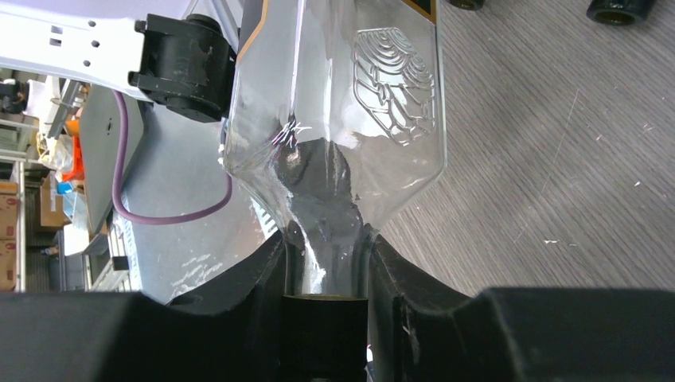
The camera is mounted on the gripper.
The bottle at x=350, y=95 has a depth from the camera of 0.111 m.
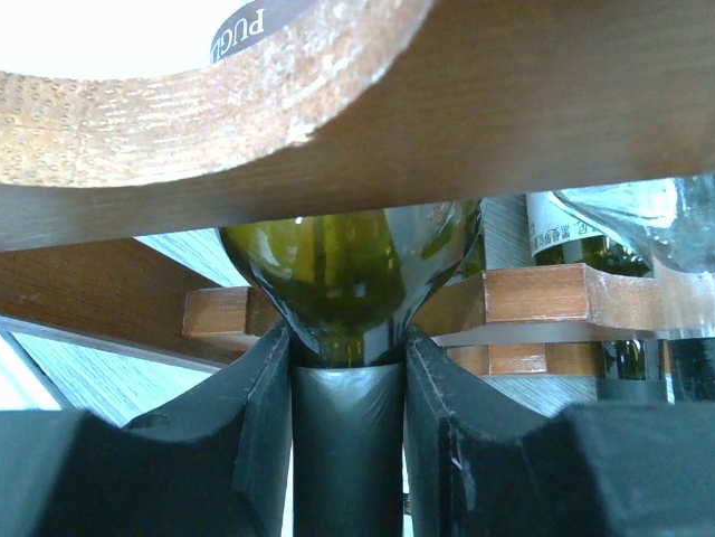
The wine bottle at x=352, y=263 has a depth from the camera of 0.094 m.
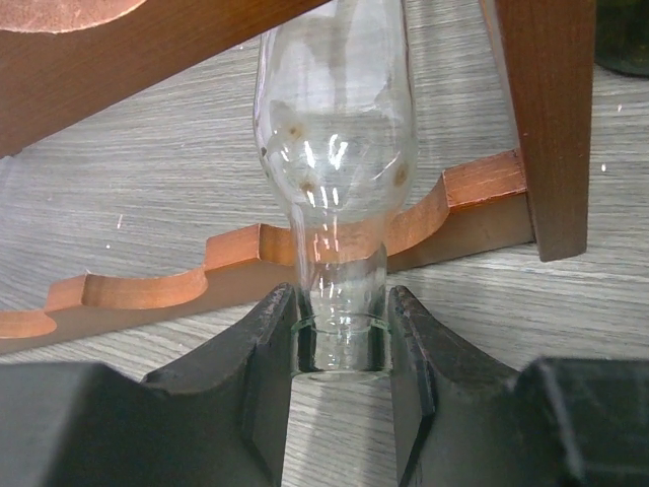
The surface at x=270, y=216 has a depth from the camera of 0.227 m.
